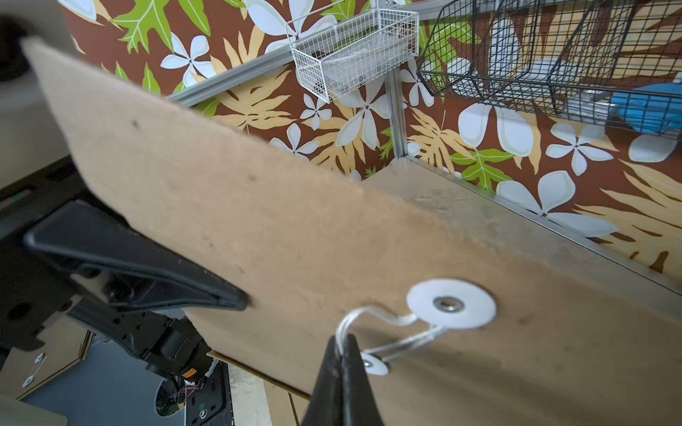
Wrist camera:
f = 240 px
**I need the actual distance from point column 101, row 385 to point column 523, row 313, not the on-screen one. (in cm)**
About 83.8cm.

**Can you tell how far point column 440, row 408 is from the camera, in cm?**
About 13.4cm.

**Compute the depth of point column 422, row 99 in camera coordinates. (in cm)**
About 70.7cm.

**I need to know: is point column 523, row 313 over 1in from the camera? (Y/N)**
Y.

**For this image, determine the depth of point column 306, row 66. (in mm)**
About 542mm.

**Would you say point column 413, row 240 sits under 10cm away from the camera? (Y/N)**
Y.

